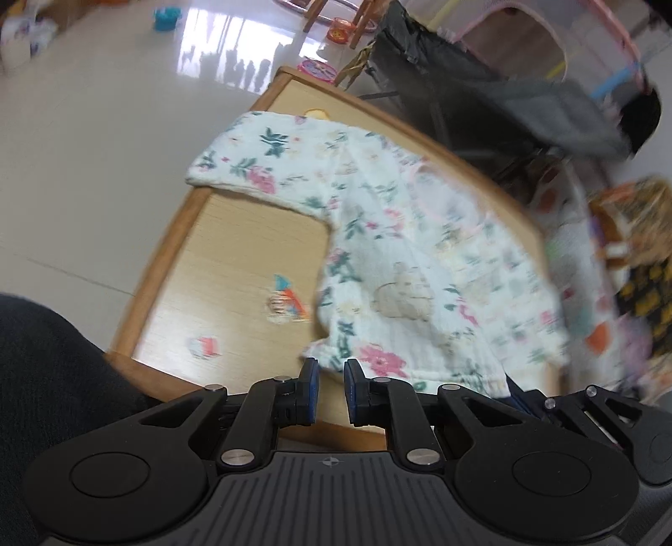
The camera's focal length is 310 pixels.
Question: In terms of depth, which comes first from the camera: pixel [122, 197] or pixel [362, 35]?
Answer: Pixel [122, 197].

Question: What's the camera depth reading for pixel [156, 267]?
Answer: 19.4 cm.

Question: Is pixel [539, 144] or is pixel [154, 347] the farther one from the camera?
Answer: Pixel [539, 144].

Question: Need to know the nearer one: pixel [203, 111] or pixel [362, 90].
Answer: Pixel [203, 111].

